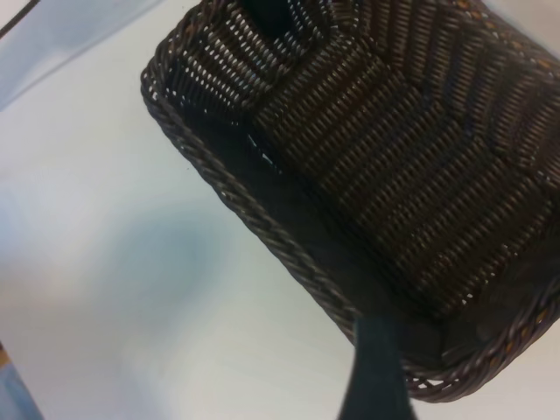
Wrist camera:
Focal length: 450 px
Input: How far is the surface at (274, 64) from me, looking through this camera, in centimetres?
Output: Approximately 37.0 cm
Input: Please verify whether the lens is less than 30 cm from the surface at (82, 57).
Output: No
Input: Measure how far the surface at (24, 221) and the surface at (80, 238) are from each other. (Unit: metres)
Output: Approximately 0.065 m
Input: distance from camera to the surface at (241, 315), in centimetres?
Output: Approximately 34.4 cm
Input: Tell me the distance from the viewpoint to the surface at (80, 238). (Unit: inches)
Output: Approximately 15.7 in
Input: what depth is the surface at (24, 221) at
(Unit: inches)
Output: Approximately 16.5 in
